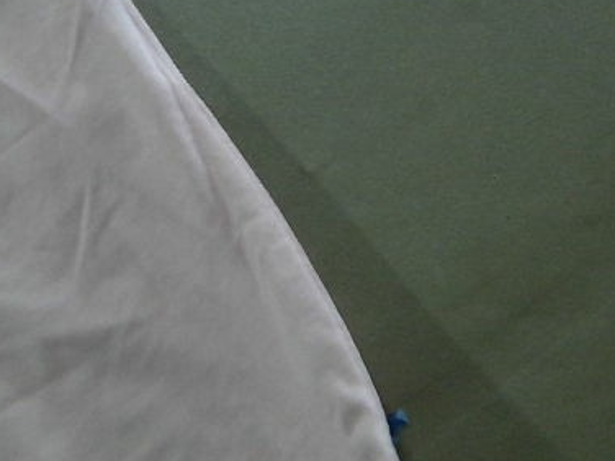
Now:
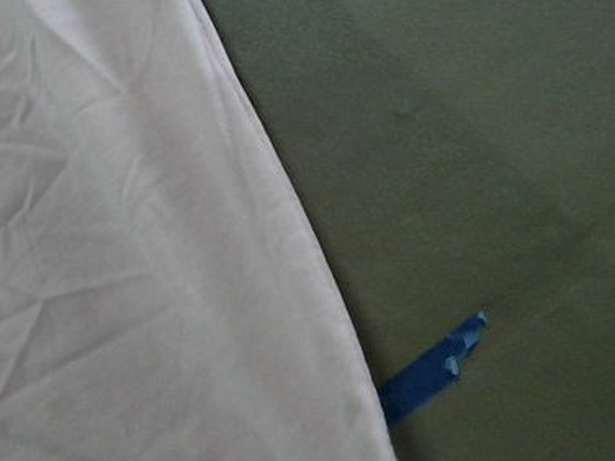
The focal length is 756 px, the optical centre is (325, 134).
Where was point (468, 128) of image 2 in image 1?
[386, 188]
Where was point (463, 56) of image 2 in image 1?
[380, 103]
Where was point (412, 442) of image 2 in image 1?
out of view
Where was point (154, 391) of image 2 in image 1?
out of view
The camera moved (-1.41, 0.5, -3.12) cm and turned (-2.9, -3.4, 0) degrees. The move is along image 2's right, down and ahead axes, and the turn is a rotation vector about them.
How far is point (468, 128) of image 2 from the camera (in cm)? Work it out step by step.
In image 1: (386, 188)
Lens distortion: small
Without the rotation = (386, 188) rotated by (2.9, 3.4, 0) degrees = (431, 150)
Shift in x = 431 - 468 = -37 px
Pixels from centre = 431 - 325 = 106 px
Depth = (focal length * move right - pixels from centre * move ahead) / shift = (756 * (-1.41) - 106 * (-3.12)) / (-37) = (-1065.96 - (-330.72)) / (-37) = -735.24 / (-37) = 19.9 cm
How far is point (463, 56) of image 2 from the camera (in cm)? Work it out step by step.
In image 1: (380, 103)
Lens distortion: small
Without the rotation = (380, 103) rotated by (2.9, 3.4, 0) degrees = (426, 64)
Shift in x = 426 - 463 = -37 px
Pixels from centre = 426 - 325 = 101 px
Depth = (focal length * move right - pixels from centre * move ahead) / shift = (756 * (-1.41) - 101 * (-3.12)) / (-37) = (-1065.96 - (-315.12)) / (-37) = -750.84 / (-37) = 20.3 cm
